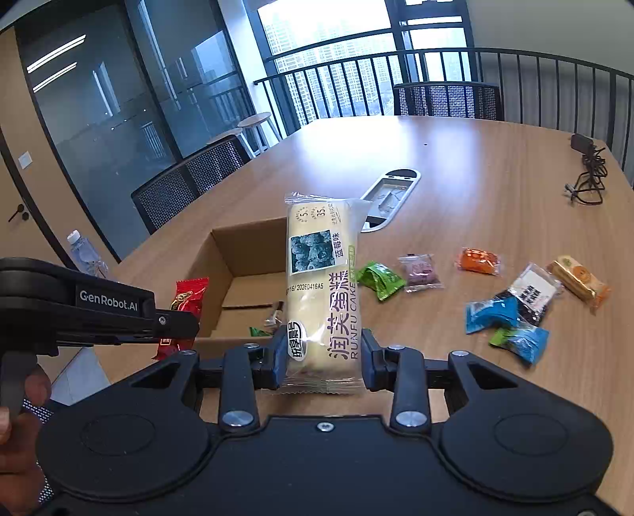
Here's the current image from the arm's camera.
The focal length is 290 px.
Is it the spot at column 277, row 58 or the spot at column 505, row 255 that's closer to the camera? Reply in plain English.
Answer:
Should be the spot at column 505, row 255.
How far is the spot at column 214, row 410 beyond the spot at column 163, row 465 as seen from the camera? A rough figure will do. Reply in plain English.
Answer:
274 millimeters farther.
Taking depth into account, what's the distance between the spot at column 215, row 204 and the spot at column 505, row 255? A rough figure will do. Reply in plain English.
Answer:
723 millimeters
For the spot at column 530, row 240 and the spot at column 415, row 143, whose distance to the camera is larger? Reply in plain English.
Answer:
Farther: the spot at column 415, row 143
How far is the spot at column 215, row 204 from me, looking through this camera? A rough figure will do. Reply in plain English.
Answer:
788 millimeters.
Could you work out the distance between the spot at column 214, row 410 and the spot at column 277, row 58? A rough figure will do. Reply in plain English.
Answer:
~2817 millimeters
